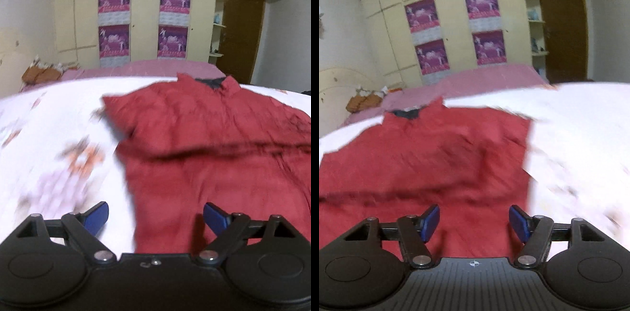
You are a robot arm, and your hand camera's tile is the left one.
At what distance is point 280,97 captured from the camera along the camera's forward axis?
44.1 centimetres

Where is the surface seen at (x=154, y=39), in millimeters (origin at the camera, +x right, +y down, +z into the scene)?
(-13, -1476, 1925)

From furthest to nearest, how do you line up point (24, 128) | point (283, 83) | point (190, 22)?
point (283, 83)
point (190, 22)
point (24, 128)

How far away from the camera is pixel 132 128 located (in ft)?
0.73

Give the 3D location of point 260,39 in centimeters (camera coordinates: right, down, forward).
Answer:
(188.0, -212.9, 229.3)

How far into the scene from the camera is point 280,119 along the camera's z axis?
318 mm

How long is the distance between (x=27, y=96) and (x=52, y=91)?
8.7cm

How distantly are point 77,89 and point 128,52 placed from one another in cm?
200.0

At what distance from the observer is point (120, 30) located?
1.79m

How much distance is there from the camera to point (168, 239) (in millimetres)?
139

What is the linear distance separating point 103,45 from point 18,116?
6.870ft

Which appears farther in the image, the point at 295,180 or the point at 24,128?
the point at 24,128

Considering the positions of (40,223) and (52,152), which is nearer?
(40,223)

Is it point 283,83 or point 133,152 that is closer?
point 133,152

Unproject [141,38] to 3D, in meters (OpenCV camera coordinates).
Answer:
(-0.186, -1.477, 1.894)

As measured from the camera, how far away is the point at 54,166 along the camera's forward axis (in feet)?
0.62

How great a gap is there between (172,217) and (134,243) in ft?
0.13

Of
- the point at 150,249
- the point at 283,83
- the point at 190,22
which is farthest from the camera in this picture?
the point at 283,83

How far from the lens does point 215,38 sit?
7.495 feet

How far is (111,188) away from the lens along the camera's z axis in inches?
6.95

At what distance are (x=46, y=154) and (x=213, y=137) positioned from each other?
222mm

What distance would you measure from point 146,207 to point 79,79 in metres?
1.53

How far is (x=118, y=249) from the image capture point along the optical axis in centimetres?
13.0
